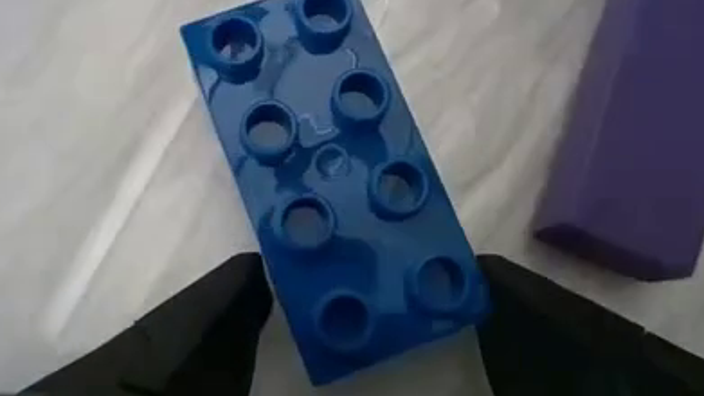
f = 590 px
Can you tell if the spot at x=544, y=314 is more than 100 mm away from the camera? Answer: No
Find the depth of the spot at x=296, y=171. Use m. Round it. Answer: About 0.09 m.
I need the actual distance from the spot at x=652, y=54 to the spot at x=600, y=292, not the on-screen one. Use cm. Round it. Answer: Around 5 cm.
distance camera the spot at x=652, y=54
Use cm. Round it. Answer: Approximately 11 cm.
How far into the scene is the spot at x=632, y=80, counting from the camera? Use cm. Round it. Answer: About 11 cm from the camera.
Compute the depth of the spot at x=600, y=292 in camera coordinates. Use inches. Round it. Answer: Looks like 5 in.
